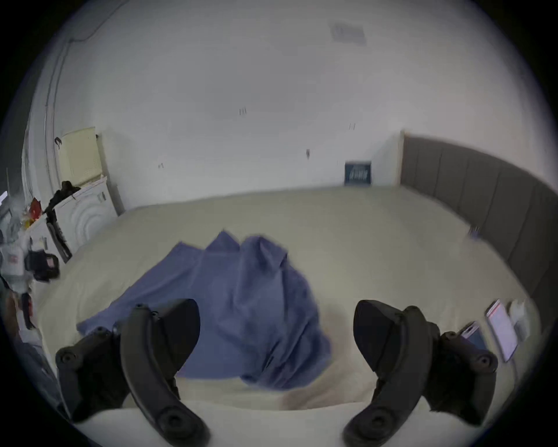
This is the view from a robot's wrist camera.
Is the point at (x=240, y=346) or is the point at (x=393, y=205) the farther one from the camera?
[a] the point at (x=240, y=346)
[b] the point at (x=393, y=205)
b
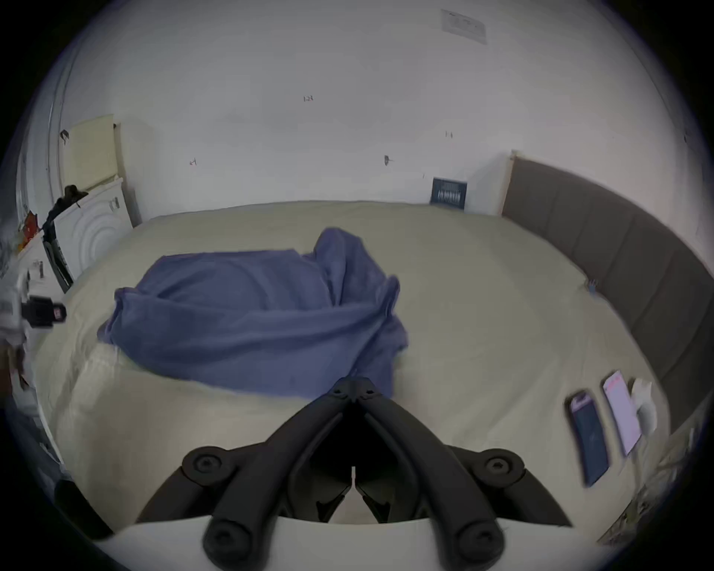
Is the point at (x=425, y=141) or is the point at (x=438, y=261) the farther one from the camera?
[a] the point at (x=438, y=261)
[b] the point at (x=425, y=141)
b
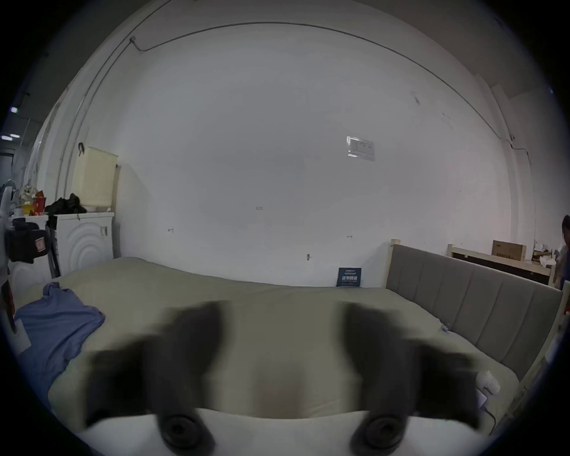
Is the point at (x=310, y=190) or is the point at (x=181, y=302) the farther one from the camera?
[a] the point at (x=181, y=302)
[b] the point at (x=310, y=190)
b
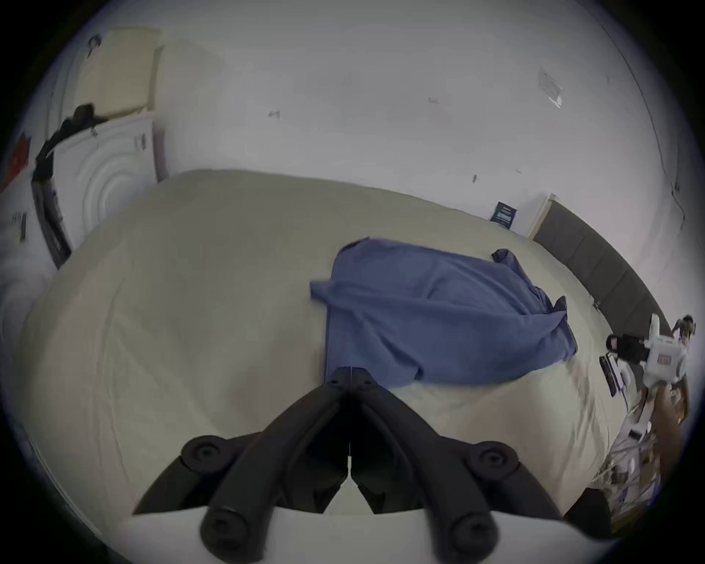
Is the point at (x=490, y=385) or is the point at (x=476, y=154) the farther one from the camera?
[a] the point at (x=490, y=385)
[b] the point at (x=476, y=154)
b
